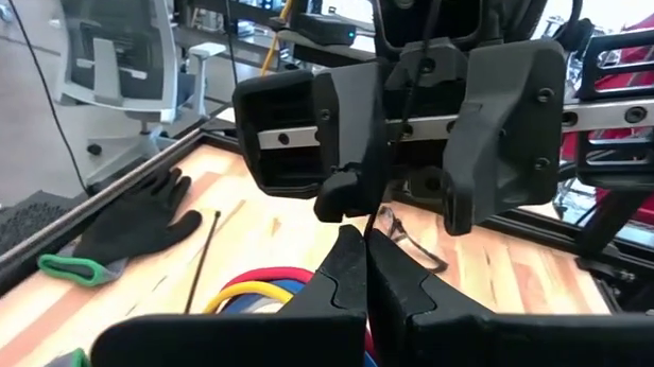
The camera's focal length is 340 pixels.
Q1. How far does the loose ziptie at column 204, row 259 lie from the point of view of this shot?
A: 0.44 metres
B: 0.27 metres
A1. A

Q2. Give an estimate of the distance between the loose ziptie at column 204, row 259 and the surface at column 177, row 107.
A: 0.95 metres
B: 1.98 metres
C: 1.37 metres
D: 0.65 metres
A2. C

Q3. What's the length of the vector from the surface at column 13, row 102 to the surface at column 47, row 109?
A: 0.45 metres
B: 0.22 metres
C: 0.11 metres
D: 0.90 metres
A3. B

Q4. Checking: how far is the surface at column 89, row 63 from my camera right now?
A: 1.49 metres
B: 2.53 metres
A4. A

Q5. What's the distance to the surface at column 47, row 109 from the camera position?
A: 3.97 metres
B: 2.30 metres
A5. B

Q6. Has the surface at column 13, row 102 got more than 1 metre of space between it and the camera?
A: No
B: Yes
A6. B

Q7. How far do you reckon the surface at column 13, row 65 is from the surface at column 52, row 116?
A: 0.98 metres
B: 1.48 metres
C: 2.25 metres
A7. A

Q8. Depth of the surface at column 52, row 116 minus depth of the surface at column 363, row 70?
A: 4.22 metres
B: 8.47 metres
C: 2.10 metres
D: 17.00 metres
A8. C

